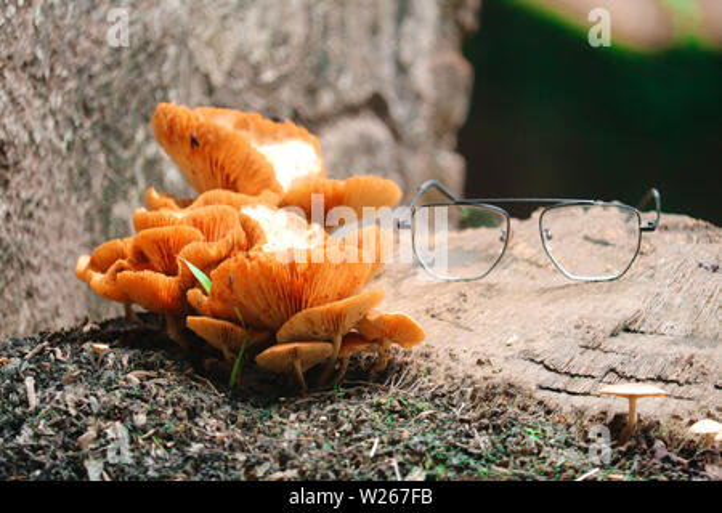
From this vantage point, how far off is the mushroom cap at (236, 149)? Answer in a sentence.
The distance from the camera to the mushroom cap at (236, 149) is 46.8 centimetres.
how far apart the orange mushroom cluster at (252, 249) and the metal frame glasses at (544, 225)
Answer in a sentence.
The distance from the orange mushroom cluster at (252, 249) to the metal frame glasses at (544, 225) is 21.3 centimetres.
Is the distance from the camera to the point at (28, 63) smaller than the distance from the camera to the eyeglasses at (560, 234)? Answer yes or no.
yes
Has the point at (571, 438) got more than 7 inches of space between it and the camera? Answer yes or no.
yes
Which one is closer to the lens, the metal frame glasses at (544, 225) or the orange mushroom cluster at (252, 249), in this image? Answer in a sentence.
Comparing the metal frame glasses at (544, 225) and the orange mushroom cluster at (252, 249), the smaller distance from the camera belongs to the orange mushroom cluster.
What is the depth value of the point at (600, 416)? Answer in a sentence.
The distance from the camera to the point at (600, 416) is 38.4 centimetres.
